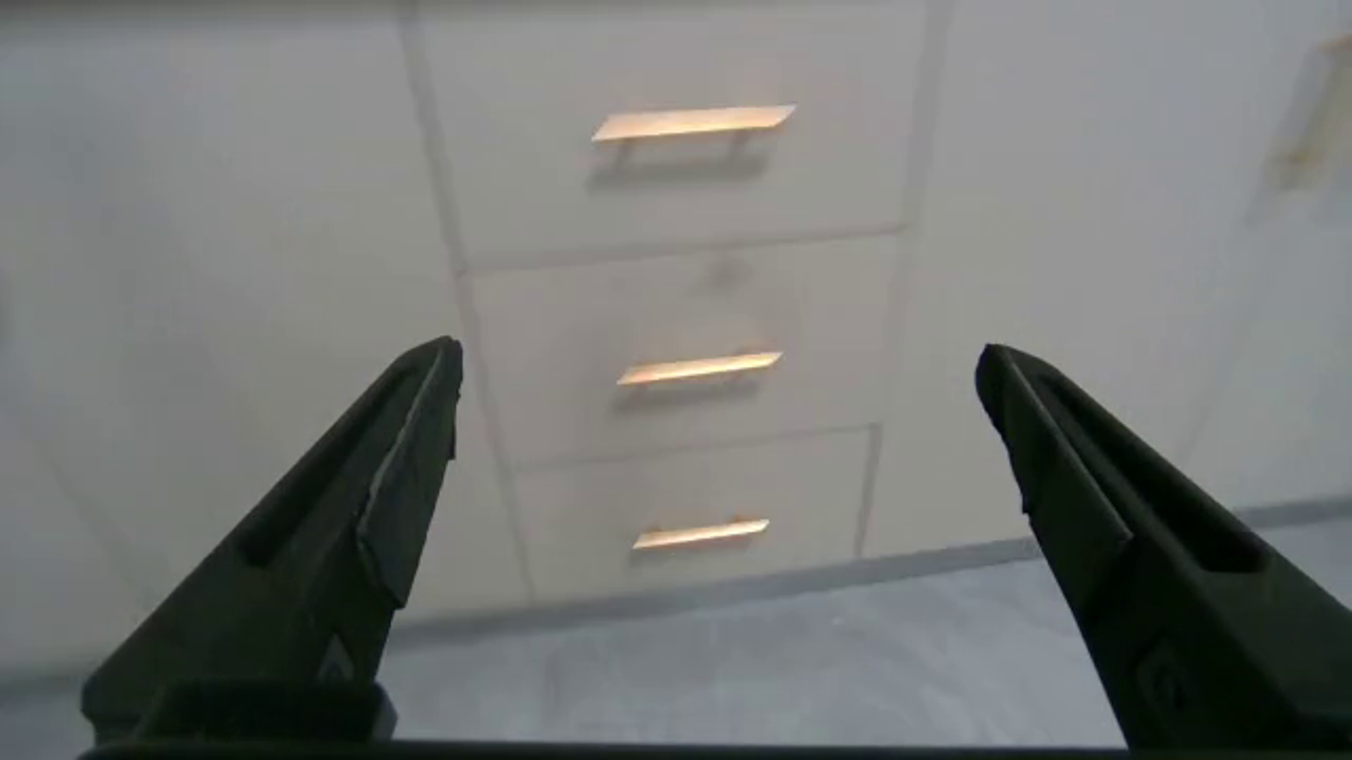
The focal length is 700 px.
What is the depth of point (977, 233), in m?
0.663
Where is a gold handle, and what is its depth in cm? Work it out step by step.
Location: (645, 125)
Opposite edges: (598, 128), (789, 115)
Apparent span = sqrt((789 - 598)^2 + (128 - 115)^2) = 191 px
True span ≈ 15.7 cm
Depth = focal length * true span / apparent span = 700 * 15.7 / 191 = 57.5 cm
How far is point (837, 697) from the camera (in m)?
0.832
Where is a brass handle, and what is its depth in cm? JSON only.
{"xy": [725, 366], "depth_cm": 67.8}
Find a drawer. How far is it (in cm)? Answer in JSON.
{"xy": [546, 66], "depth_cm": 52.5}
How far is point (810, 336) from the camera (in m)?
0.687
